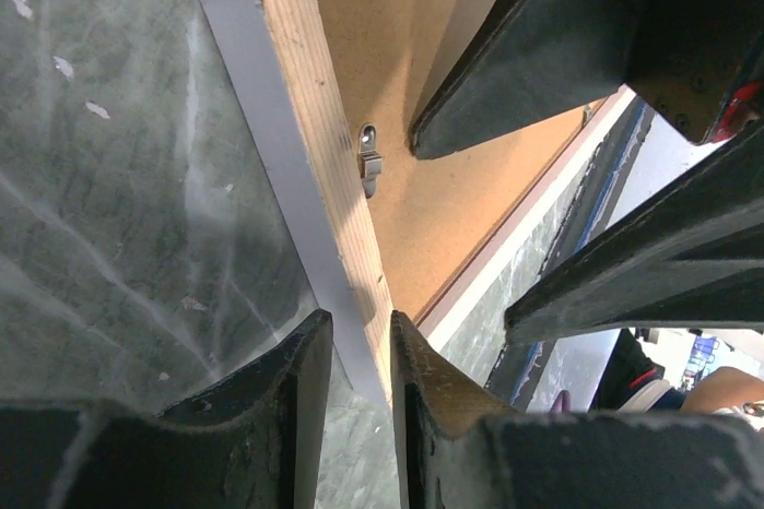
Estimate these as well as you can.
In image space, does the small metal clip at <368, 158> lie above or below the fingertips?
above
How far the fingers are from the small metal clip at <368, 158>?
around 49 mm
